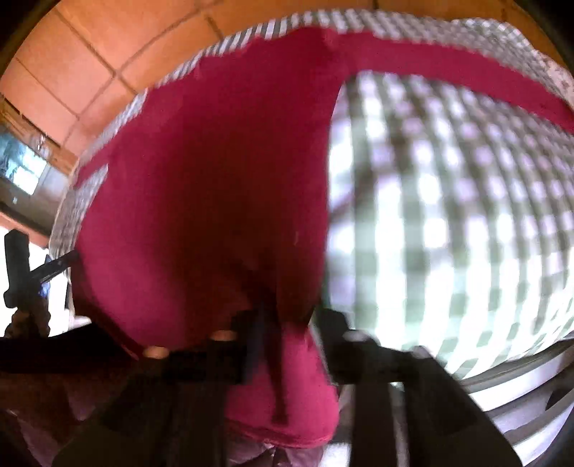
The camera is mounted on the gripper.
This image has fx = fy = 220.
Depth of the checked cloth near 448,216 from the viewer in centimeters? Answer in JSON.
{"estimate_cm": 11.1}
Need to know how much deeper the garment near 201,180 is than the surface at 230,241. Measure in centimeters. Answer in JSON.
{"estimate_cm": 2.6}
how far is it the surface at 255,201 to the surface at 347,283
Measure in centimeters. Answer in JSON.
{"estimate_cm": 7.9}
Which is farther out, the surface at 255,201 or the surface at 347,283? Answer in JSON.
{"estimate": "surface at 255,201"}
